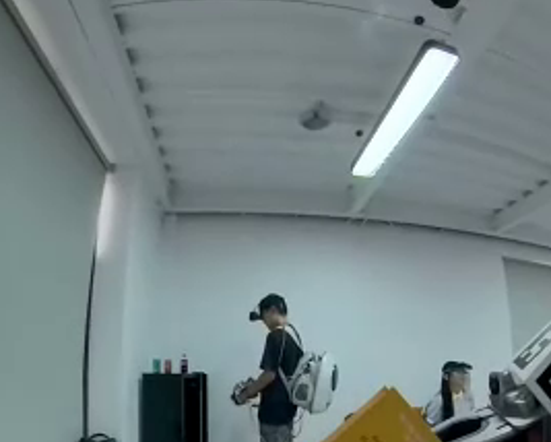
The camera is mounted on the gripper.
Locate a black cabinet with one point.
column 172, row 432
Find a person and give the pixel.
column 277, row 387
